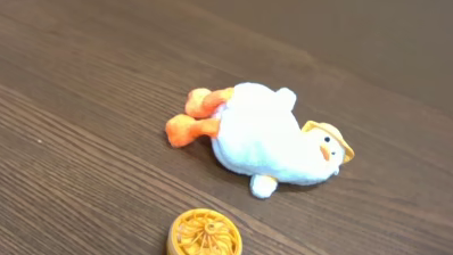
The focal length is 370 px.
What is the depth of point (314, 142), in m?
0.333
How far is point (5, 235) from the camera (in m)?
0.245
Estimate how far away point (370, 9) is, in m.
0.522
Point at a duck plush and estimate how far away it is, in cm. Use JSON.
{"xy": [274, 151], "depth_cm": 31.0}
